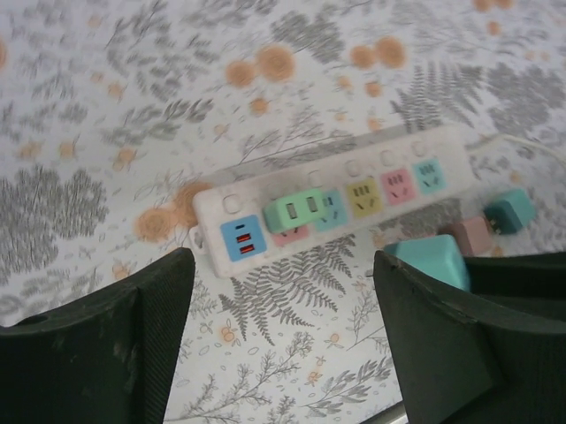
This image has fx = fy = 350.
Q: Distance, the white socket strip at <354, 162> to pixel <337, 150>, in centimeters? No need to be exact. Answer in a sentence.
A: The segment joining the white socket strip at <354, 162> and pixel <337, 150> has a length of 4 cm.
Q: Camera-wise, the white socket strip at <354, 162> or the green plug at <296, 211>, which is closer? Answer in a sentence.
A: In this photo, of the white socket strip at <354, 162> and the green plug at <296, 211>, the one closer to the camera is the green plug.
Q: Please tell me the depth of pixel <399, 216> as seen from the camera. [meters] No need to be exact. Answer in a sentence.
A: In this image, the depth of pixel <399, 216> is roughly 0.39 m.
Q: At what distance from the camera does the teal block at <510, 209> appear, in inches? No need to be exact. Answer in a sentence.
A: Measured from the camera, the teal block at <510, 209> is 16 in away.
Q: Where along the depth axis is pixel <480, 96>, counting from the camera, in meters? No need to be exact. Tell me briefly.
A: Pixel <480, 96> has a depth from the camera of 0.44 m.
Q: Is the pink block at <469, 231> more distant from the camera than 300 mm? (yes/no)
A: Yes
